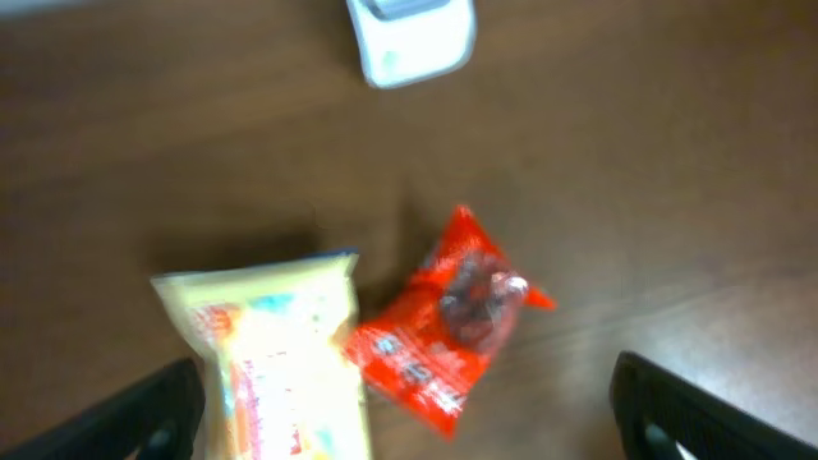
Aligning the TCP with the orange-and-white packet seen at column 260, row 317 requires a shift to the left.
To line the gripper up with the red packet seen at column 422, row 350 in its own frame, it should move 10 mm right and 145 mm down.
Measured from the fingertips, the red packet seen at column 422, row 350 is 222 mm away.
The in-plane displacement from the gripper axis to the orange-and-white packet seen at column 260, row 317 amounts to 105 mm left and 111 mm down.
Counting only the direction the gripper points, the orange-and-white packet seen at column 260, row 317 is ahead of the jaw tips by 163 mm.
